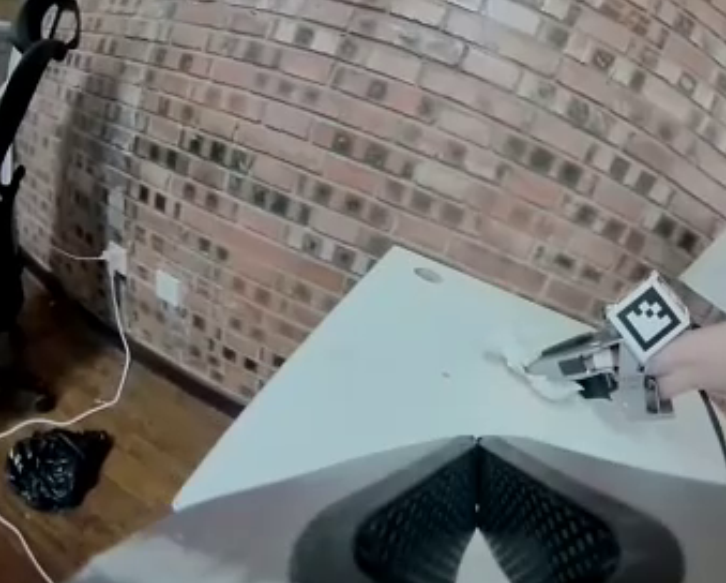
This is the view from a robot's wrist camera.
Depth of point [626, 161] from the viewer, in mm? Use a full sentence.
Point [626, 161] has a depth from the camera of 479 mm.
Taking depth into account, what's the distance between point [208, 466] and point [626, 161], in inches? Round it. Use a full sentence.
Point [208, 466] and point [626, 161] are 31 in apart.
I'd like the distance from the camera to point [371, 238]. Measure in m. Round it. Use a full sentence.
The estimated depth of point [371, 238] from the camera is 0.72 m.
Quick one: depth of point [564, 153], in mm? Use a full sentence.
Along the camera's viewing axis, point [564, 153] is 522 mm out.
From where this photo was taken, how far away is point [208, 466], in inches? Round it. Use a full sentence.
The camera sees point [208, 466] at a depth of 8 in.
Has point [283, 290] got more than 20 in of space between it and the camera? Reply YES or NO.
YES
